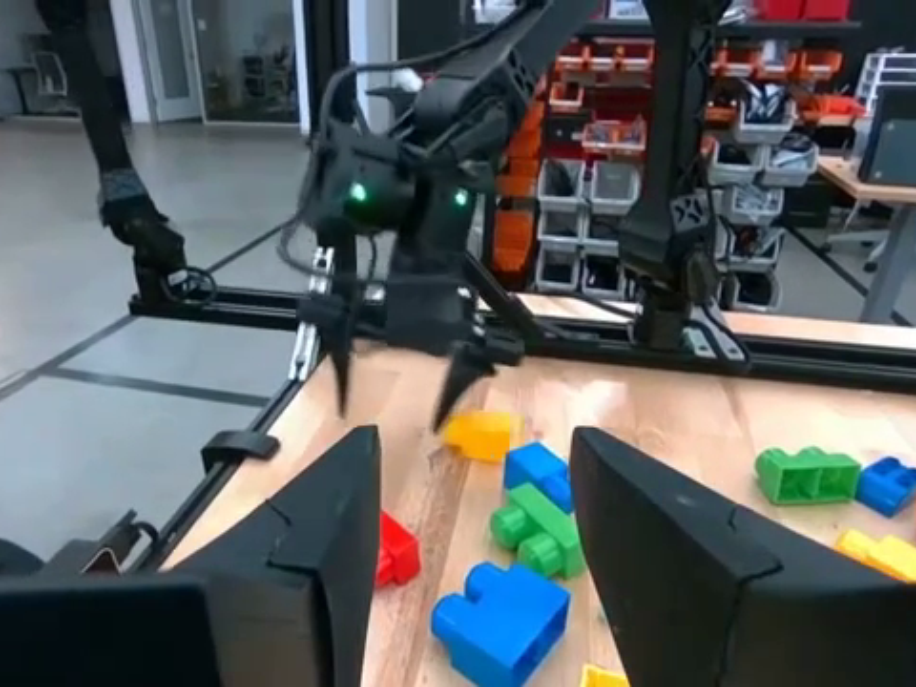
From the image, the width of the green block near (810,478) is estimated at 4.0 cm.
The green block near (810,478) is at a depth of 46.1 cm.
